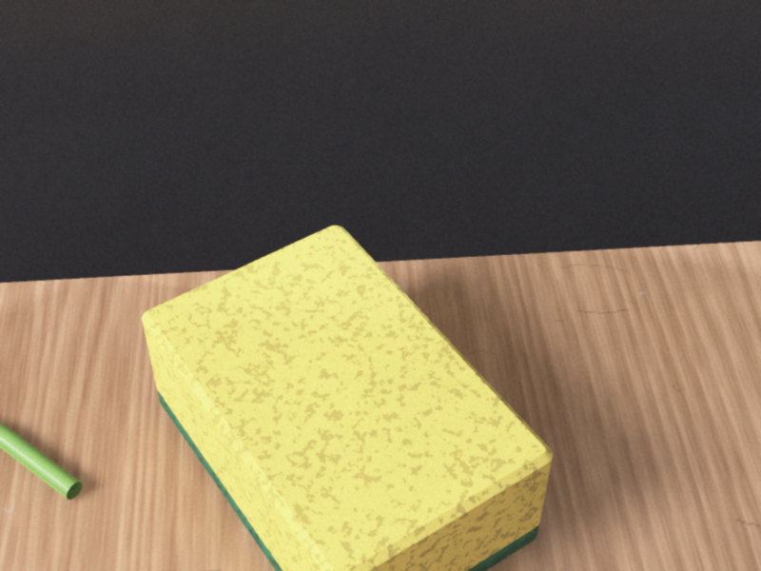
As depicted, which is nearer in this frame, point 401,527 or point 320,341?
point 401,527

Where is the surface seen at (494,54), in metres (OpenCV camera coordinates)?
(0.043, -0.087, 0.450)

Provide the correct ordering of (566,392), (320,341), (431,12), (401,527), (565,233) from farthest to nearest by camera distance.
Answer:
(565,233) > (431,12) > (566,392) > (320,341) > (401,527)

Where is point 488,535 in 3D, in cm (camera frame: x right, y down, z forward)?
(2.8, 6.4, 30.7)

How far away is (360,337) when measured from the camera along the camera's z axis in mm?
325

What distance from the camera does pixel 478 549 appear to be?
0.31 metres

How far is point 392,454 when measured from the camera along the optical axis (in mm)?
299

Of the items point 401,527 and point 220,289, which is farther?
point 220,289

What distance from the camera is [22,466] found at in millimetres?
344

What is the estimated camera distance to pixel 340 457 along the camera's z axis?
29.8 cm

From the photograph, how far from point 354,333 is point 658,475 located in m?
0.10

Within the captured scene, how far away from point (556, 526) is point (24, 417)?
0.16 meters

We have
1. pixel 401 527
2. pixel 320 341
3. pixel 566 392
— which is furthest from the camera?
pixel 566 392

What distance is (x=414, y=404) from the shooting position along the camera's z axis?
1.015ft

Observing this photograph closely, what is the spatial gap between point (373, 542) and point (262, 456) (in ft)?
0.12

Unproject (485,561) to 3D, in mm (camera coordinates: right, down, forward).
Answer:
(28, 74, 318)

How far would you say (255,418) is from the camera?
1.004 feet

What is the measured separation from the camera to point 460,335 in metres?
0.38

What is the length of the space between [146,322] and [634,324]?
15.6 cm

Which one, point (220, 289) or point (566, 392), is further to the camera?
point (566, 392)

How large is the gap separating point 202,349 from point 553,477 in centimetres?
10.7

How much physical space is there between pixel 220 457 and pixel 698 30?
0.25 m

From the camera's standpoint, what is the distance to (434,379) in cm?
31.5
